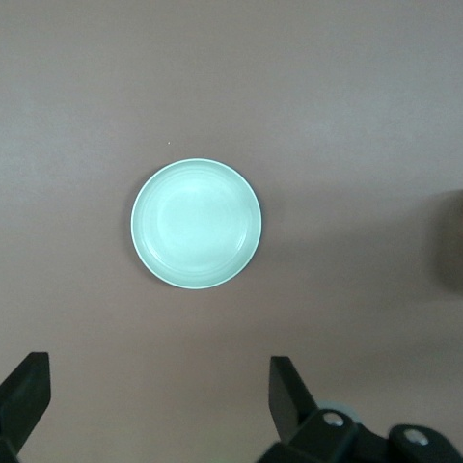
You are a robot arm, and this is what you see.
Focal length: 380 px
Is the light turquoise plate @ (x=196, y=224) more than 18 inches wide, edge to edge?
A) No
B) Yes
A
